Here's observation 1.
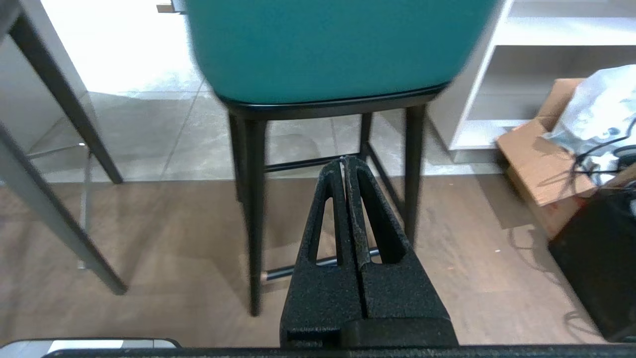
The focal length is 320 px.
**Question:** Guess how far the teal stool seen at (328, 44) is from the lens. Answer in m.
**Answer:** Around 0.338 meters.

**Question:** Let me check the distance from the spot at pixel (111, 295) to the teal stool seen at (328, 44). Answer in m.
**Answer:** Around 0.801 meters.

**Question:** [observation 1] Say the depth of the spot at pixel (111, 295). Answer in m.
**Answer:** Around 0.784 meters.

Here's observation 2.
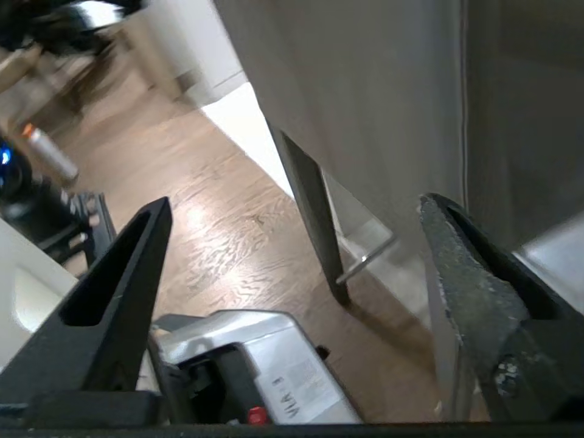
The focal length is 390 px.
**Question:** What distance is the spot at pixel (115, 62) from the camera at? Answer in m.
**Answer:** Around 2.391 meters.

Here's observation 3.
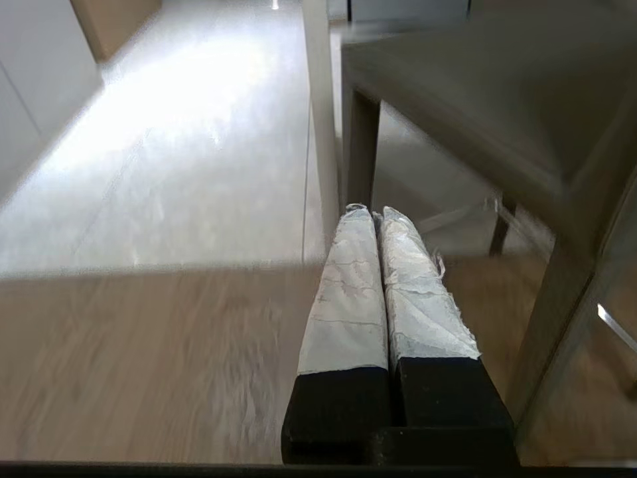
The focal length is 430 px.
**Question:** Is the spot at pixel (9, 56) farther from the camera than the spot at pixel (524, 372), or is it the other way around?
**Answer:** The spot at pixel (9, 56).

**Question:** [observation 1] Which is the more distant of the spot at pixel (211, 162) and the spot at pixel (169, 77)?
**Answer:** The spot at pixel (169, 77).

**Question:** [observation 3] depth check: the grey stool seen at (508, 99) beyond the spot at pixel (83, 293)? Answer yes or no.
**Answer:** No.

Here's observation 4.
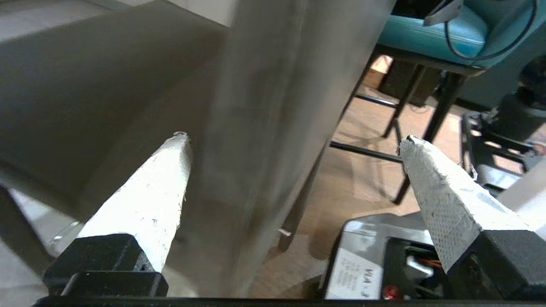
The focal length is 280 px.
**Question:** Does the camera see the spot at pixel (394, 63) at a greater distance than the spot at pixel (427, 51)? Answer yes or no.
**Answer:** Yes.

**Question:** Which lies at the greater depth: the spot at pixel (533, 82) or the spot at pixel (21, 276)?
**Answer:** The spot at pixel (21, 276).

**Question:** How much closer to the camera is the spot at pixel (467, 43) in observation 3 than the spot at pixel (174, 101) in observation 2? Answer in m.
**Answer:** 1.280 meters.

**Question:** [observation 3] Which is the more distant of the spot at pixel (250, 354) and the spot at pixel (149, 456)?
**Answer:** The spot at pixel (250, 354).

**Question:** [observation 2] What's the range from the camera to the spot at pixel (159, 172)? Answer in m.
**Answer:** Around 1.479 meters.

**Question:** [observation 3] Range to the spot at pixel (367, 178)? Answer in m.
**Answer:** Around 0.690 meters.

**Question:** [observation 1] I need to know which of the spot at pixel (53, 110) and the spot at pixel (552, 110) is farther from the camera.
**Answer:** The spot at pixel (53, 110).

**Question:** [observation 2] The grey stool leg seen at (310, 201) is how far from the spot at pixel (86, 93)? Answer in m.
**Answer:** Around 2.089 meters.

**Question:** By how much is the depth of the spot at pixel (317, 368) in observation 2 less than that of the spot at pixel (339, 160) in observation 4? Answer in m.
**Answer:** 0.569 meters.

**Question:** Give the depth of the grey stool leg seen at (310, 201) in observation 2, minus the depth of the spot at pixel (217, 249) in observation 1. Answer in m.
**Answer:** -0.224 meters.

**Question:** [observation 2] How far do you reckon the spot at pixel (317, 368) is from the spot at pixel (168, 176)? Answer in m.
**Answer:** Around 1.057 meters.

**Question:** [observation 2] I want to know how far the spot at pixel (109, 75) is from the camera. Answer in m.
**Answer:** Around 2.281 meters.

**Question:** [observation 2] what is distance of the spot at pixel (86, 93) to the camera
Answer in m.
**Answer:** Around 2.205 meters.

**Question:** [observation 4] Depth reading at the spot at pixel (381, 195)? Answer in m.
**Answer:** Around 1.069 meters.

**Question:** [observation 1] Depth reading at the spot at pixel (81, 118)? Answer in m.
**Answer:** Around 0.848 meters.

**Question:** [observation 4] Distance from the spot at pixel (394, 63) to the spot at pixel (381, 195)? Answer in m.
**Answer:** Around 0.816 meters.

